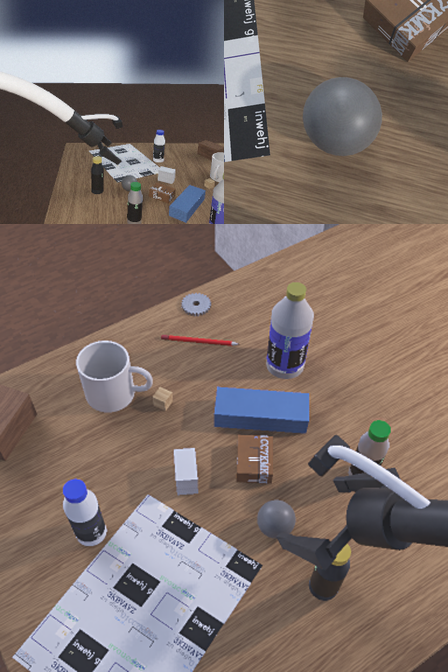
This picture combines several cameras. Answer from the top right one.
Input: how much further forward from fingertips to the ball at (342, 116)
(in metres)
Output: 0.095
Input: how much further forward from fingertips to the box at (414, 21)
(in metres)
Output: 0.166
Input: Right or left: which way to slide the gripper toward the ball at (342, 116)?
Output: right
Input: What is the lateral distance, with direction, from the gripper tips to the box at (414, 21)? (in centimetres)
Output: 8.1 to the right
